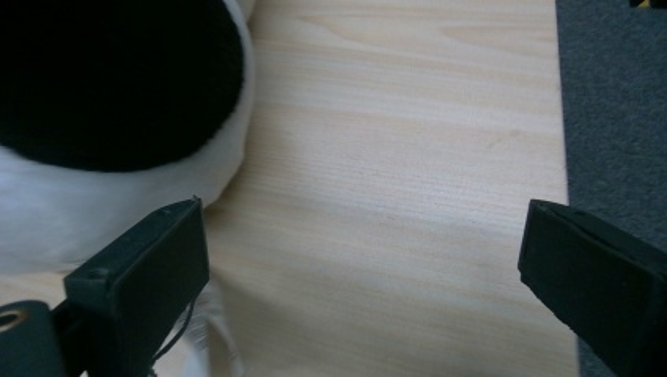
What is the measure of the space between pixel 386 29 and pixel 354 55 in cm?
2.7

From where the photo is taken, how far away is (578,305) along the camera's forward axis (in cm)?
7.2

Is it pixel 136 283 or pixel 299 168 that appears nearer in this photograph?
pixel 136 283

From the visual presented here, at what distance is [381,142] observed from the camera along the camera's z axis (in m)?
0.161

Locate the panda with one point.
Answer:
[103,118]

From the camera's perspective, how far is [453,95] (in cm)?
16.9

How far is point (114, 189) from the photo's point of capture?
9.6 cm

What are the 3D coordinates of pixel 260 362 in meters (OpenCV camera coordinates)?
(-0.026, 0.063, 0.123)

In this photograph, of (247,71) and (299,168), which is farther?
(299,168)

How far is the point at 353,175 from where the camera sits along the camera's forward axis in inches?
6.09

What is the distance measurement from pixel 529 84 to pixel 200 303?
18.0 centimetres

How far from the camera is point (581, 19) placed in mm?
1052

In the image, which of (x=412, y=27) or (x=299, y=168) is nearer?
(x=299, y=168)

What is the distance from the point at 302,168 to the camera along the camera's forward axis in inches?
6.30

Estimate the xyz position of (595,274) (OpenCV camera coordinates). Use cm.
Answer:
(5.2, 1.7, 6.7)

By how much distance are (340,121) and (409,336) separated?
10.2 centimetres

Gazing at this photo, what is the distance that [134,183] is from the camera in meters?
0.099
